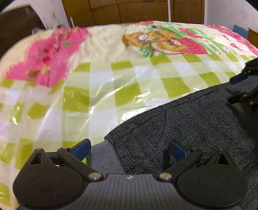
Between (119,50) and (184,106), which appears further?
(119,50)

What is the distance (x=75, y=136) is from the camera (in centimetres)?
20.2

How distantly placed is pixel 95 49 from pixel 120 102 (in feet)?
1.163

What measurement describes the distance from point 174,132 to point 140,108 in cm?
8.1

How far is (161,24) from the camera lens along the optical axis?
660 millimetres

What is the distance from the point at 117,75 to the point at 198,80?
20.5 cm

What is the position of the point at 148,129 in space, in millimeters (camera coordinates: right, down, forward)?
(30, 26, 189)

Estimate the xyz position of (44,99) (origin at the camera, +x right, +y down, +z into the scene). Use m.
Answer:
(-0.217, -0.035, 0.252)

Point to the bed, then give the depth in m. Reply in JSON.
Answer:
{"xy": [112, 77], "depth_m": 0.280}

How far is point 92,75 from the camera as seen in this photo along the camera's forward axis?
274 millimetres

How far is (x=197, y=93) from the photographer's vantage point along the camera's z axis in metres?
0.226

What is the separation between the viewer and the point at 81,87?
0.805 feet

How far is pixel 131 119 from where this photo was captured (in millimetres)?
209

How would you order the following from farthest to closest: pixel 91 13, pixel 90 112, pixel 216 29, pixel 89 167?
1. pixel 91 13
2. pixel 216 29
3. pixel 90 112
4. pixel 89 167

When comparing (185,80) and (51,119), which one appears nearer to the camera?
(51,119)

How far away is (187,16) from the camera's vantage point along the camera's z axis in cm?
173.2

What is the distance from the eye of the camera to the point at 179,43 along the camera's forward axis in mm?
408

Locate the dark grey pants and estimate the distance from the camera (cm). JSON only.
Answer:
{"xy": [185, 129], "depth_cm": 17.7}

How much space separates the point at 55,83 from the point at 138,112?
286mm
